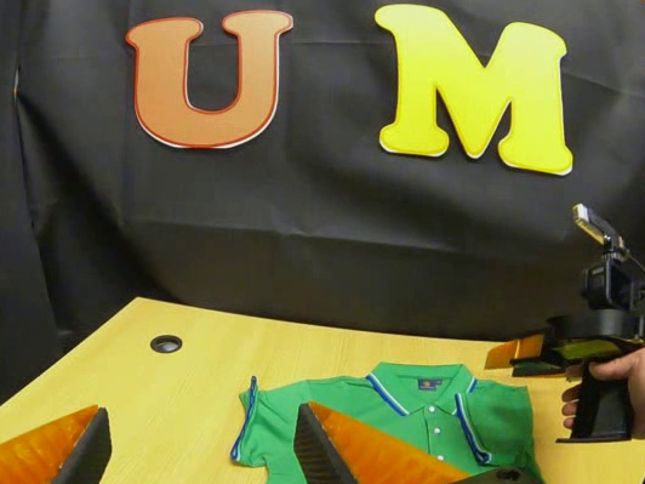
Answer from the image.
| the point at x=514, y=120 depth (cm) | 54.7 |
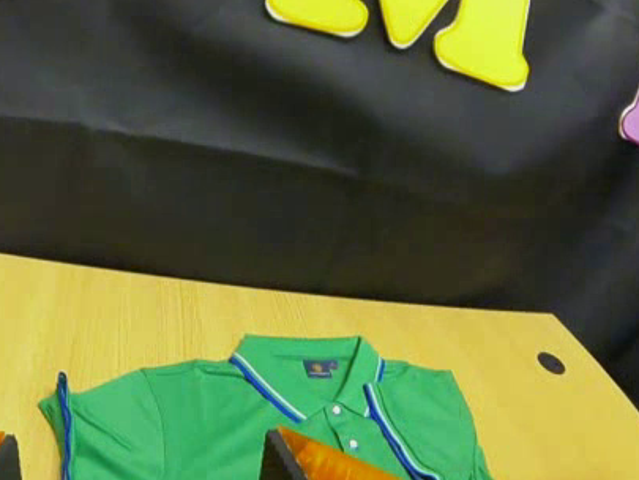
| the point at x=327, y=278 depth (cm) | 63.0 |
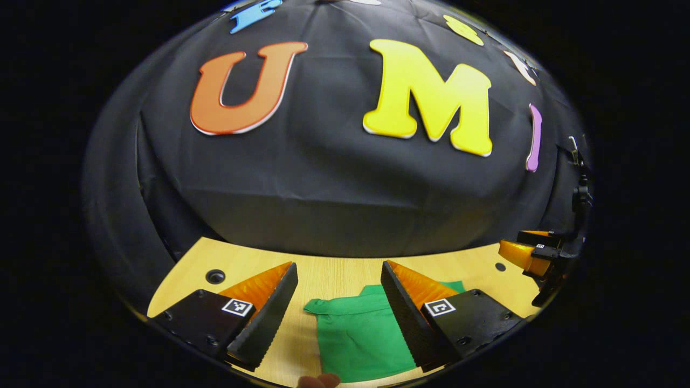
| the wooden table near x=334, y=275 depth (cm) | 35.0 |
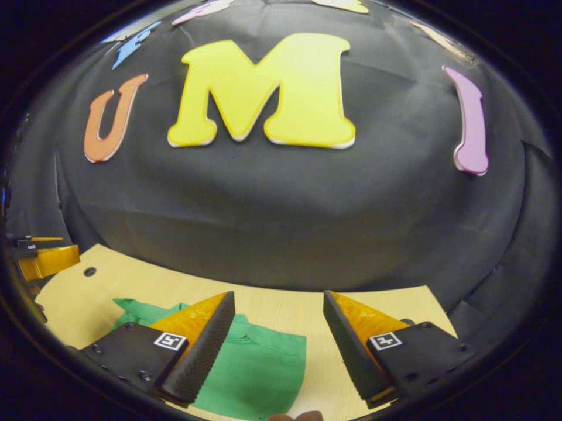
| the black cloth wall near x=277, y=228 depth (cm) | 34.2 |
